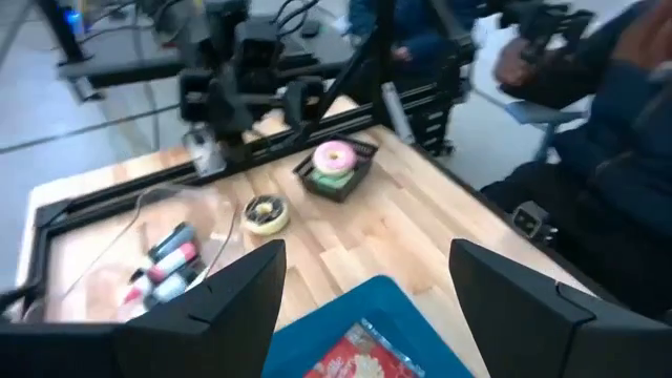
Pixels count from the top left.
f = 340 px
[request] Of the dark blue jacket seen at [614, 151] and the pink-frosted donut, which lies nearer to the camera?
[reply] the pink-frosted donut
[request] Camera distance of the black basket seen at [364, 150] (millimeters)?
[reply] 705 mm
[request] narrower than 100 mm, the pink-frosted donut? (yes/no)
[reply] yes
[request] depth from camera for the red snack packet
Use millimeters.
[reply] 426 mm
